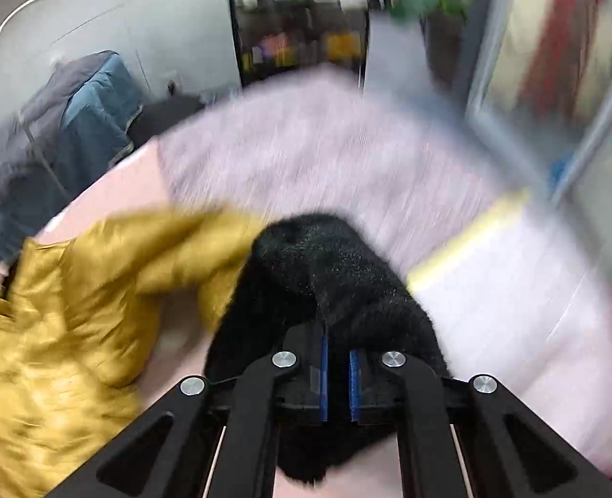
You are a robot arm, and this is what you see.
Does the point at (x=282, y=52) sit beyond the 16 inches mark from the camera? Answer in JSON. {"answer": true}
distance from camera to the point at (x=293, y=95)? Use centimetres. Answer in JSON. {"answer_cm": 37}
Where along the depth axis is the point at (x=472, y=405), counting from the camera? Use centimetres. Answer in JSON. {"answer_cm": 6}
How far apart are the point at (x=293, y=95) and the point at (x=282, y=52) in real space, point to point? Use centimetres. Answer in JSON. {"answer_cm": 36}
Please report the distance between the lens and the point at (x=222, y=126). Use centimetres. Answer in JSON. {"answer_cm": 37}
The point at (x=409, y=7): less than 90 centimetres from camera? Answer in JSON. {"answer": false}
